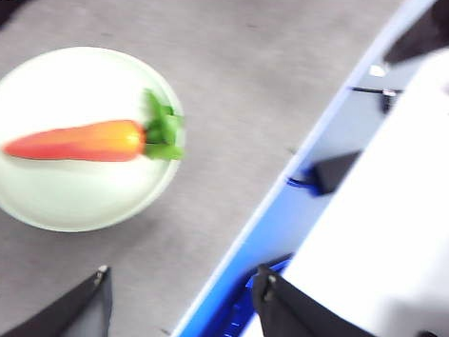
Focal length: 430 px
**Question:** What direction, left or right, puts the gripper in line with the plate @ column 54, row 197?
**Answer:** Left

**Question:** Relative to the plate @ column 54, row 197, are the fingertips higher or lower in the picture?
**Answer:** Lower

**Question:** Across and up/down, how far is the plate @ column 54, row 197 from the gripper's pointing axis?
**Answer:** Left by 126 millimeters, down by 80 millimeters

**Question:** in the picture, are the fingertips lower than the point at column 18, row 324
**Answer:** No

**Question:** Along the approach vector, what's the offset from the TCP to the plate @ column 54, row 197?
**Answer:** About 278 millimeters

